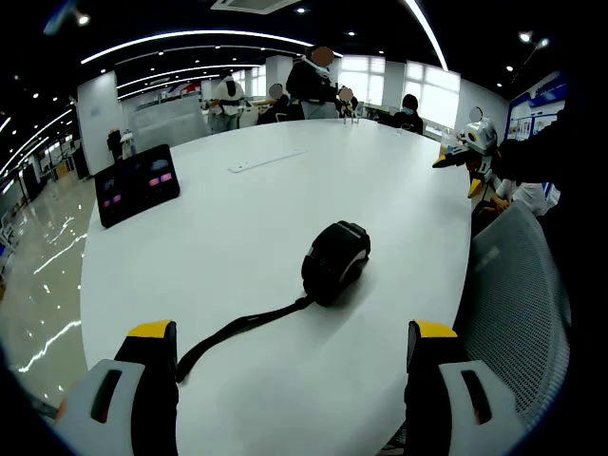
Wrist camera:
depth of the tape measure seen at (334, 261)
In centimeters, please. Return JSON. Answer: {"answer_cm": 19.9}
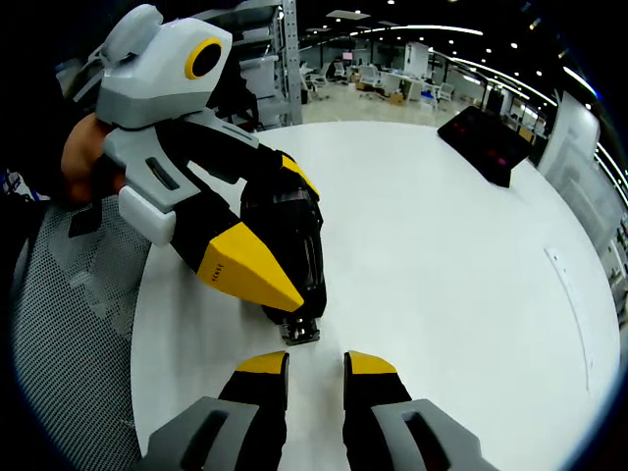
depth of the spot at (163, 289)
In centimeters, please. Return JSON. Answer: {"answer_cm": 16.9}
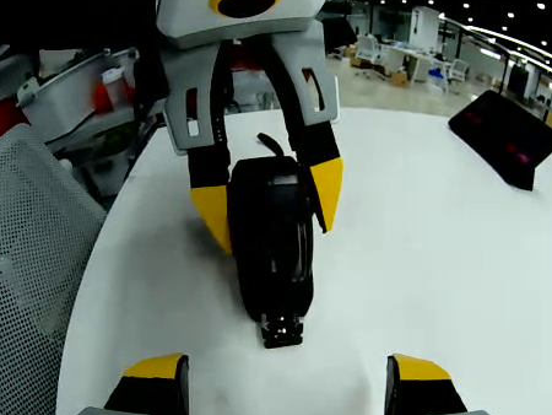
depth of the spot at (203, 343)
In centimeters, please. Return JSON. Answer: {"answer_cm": 14.6}
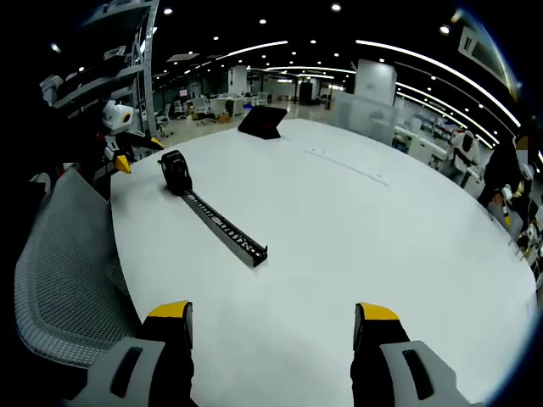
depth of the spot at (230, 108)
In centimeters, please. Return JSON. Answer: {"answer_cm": 396.1}
